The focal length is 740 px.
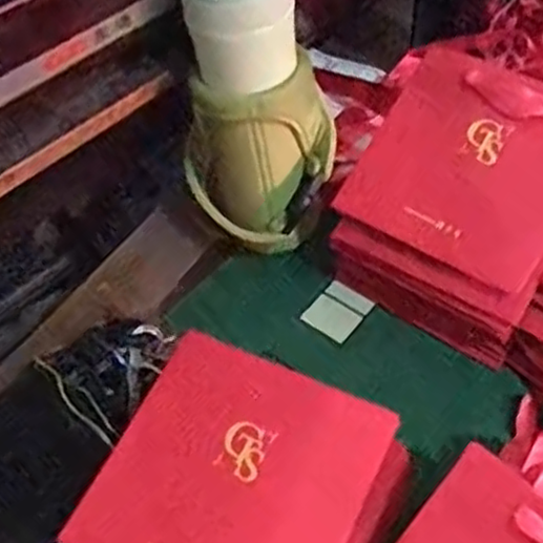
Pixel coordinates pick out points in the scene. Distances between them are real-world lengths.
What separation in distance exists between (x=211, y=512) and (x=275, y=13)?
0.957ft

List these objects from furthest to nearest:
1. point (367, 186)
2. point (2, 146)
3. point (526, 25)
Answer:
point (526, 25), point (367, 186), point (2, 146)

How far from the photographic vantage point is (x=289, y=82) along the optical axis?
1.603 feet

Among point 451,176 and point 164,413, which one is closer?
point 164,413

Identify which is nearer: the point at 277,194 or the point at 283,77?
the point at 283,77

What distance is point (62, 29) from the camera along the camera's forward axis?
42.1 cm

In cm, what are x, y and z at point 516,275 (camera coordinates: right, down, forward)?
(15.6, 0.3, 46.7)

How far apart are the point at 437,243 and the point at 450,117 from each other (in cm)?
8.8

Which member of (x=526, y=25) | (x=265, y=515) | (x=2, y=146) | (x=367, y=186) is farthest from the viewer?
(x=526, y=25)

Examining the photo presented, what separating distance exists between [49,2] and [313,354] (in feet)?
0.915

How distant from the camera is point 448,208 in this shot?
0.487 metres

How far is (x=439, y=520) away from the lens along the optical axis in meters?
0.380

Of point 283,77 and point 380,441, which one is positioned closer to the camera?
point 380,441

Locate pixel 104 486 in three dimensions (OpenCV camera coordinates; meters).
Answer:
(-0.092, 0.119, 0.412)

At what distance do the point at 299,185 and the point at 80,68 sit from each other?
169 mm

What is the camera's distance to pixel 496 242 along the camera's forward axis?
1.555 feet

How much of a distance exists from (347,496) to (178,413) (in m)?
0.105

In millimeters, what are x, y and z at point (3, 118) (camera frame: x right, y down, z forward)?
(-153, -88, 429)

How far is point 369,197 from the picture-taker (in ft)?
1.635

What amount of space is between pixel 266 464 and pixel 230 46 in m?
0.246

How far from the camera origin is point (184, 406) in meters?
0.421

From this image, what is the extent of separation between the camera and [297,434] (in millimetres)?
406

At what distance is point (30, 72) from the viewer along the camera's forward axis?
1.384ft
